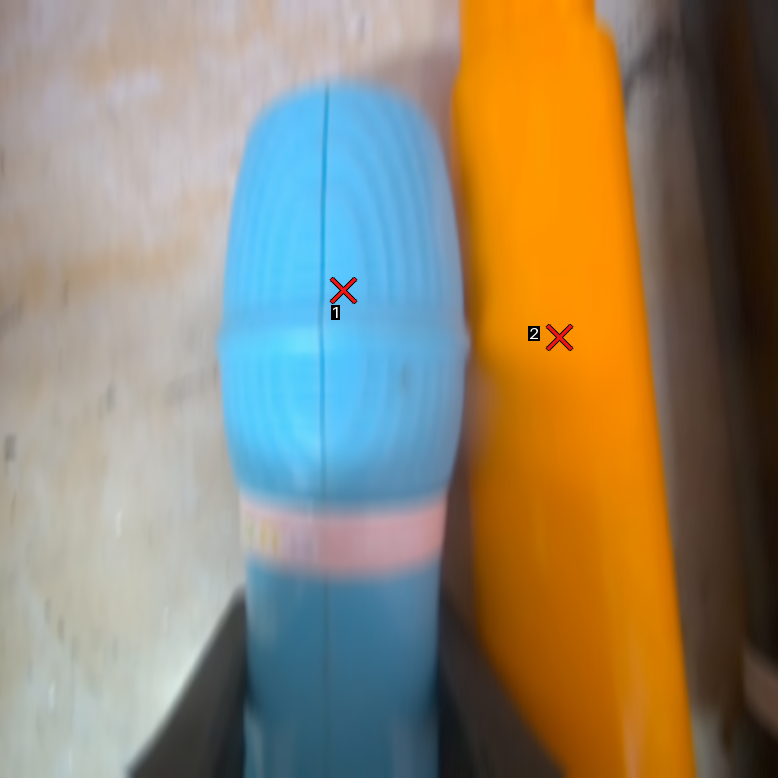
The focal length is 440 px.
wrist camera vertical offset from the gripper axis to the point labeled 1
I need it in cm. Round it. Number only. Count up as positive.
7
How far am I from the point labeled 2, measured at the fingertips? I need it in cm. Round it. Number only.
7
